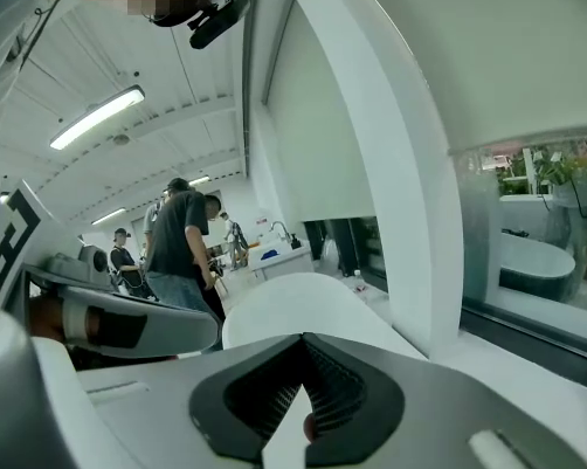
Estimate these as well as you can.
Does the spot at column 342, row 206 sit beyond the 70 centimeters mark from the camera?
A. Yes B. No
A
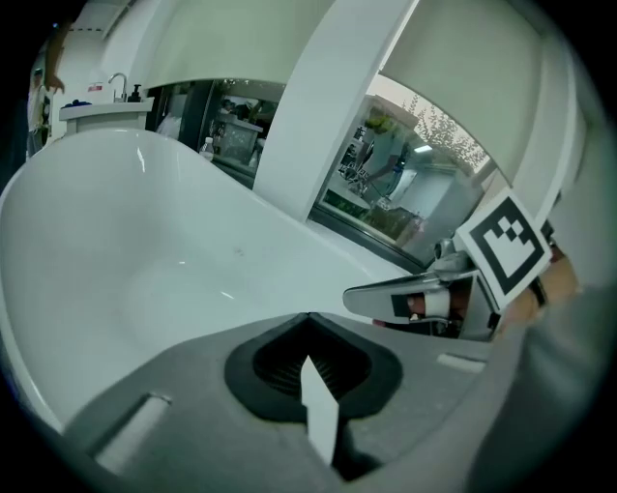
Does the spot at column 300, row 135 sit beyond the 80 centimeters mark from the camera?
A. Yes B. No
B
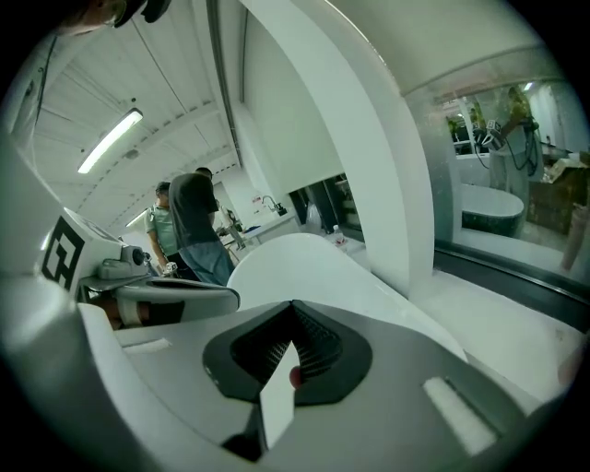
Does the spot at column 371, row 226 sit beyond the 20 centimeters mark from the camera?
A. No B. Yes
B
